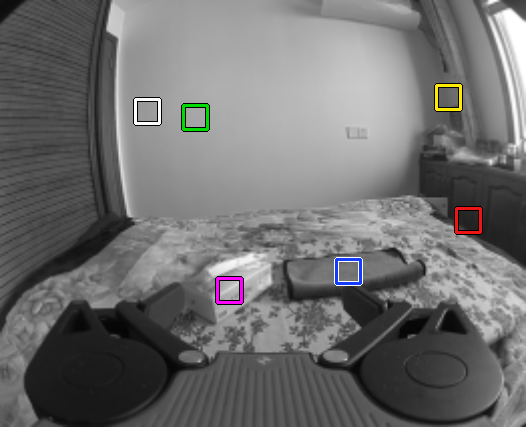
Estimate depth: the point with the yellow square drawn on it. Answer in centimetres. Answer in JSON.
{"result_cm": 140.2}
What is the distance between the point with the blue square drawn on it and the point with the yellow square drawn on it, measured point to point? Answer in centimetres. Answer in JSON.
{"result_cm": 204.2}
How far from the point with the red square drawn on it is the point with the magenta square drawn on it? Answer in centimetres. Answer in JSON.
{"result_cm": 149.2}
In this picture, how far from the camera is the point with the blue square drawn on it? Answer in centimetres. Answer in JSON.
{"result_cm": 46.1}
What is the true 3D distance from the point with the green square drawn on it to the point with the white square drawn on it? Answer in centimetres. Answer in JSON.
{"result_cm": 39.3}
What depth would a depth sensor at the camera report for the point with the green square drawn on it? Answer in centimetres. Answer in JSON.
{"result_cm": 153.5}
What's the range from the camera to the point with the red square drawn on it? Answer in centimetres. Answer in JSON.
{"result_cm": 110.5}
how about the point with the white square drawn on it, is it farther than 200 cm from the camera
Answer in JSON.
{"result": false}
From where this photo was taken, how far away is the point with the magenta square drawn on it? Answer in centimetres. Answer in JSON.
{"result_cm": 35.9}
